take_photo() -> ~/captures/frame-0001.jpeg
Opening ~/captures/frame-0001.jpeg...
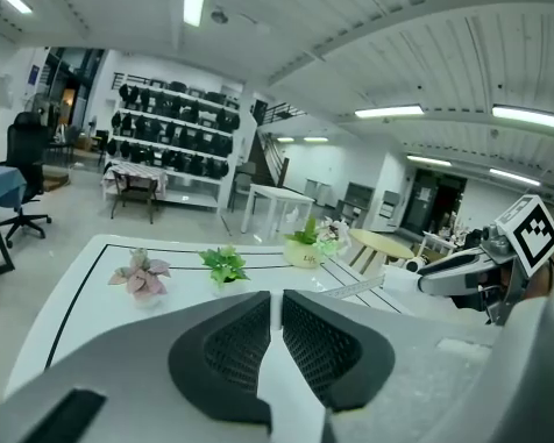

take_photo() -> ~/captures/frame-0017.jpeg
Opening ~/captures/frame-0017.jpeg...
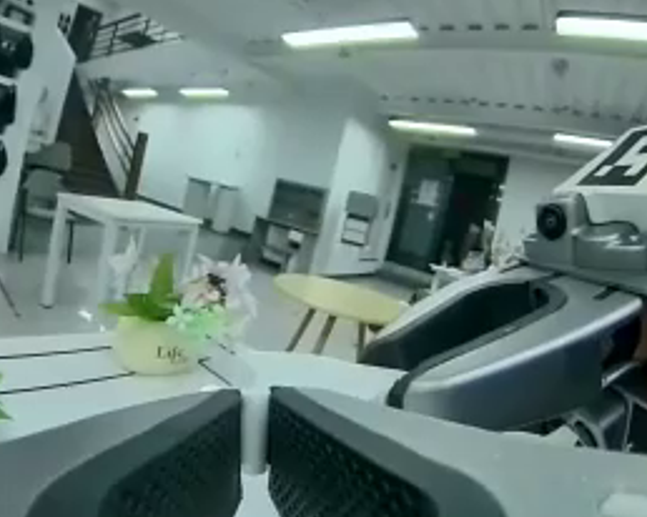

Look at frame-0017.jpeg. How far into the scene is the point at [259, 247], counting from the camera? 5.30 m
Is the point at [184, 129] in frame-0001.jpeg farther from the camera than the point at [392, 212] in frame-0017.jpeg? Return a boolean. false
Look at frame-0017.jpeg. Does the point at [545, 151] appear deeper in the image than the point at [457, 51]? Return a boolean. true
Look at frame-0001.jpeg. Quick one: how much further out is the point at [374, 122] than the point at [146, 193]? 1.12 m
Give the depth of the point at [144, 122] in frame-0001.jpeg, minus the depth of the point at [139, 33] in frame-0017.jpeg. -2.41 m
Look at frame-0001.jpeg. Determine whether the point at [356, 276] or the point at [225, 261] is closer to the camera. the point at [225, 261]
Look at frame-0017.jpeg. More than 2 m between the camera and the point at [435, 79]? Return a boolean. true
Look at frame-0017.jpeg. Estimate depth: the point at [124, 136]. 4.74 m
